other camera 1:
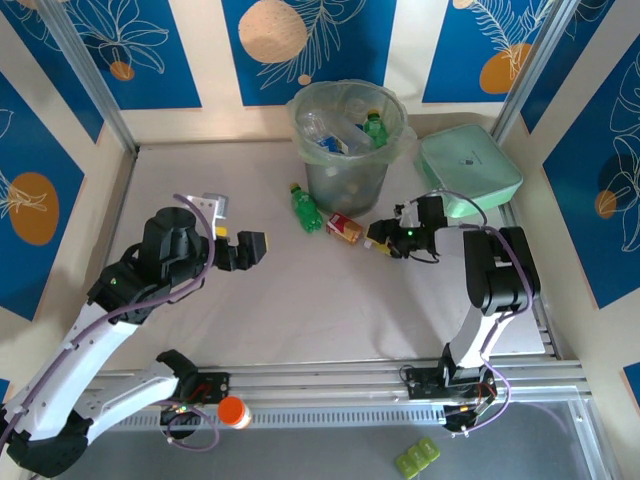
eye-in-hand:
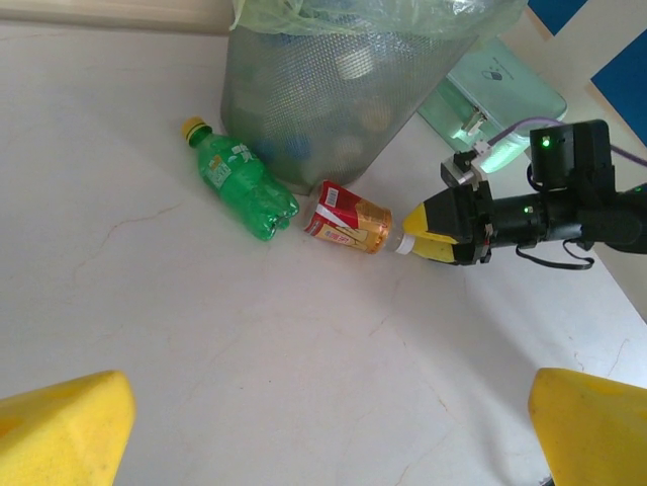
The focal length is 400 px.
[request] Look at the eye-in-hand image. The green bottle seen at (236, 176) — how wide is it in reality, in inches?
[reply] 2.3
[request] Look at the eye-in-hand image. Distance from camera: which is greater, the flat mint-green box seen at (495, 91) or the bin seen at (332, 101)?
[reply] flat mint-green box
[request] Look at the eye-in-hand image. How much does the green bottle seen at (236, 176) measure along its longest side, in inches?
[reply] 6.5
